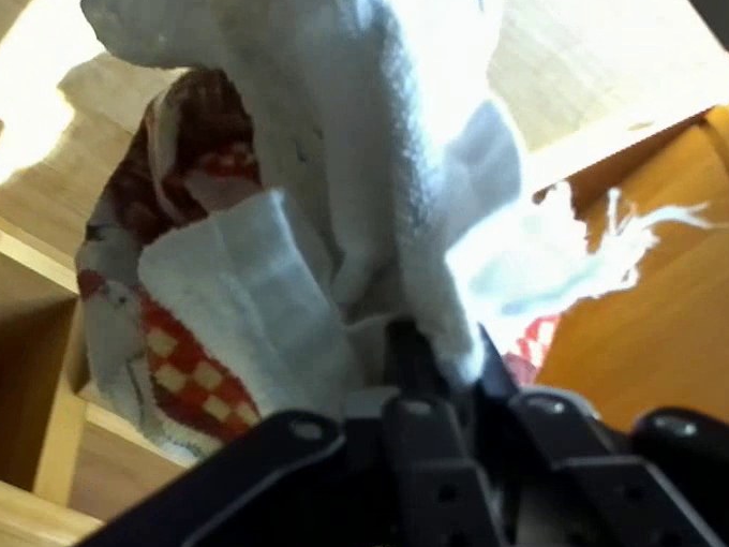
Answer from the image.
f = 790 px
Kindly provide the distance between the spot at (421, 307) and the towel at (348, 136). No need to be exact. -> 4 centimetres
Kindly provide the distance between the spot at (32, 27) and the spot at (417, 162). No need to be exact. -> 46 centimetres
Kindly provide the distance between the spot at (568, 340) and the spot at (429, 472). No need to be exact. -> 57 centimetres
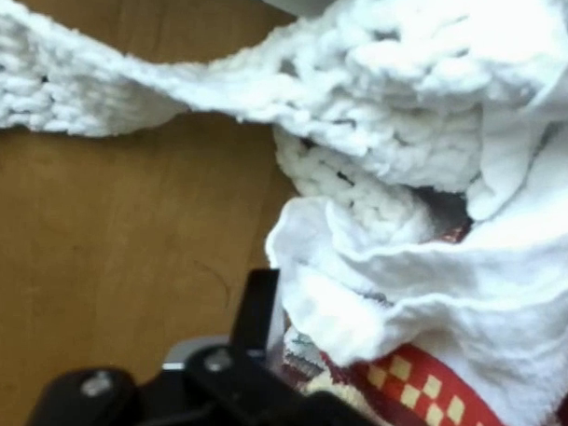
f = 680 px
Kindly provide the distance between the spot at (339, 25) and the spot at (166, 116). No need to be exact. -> 6 centimetres
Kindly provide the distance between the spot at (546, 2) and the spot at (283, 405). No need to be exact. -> 9 centimetres
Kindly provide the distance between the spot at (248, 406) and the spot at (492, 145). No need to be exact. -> 10 centimetres
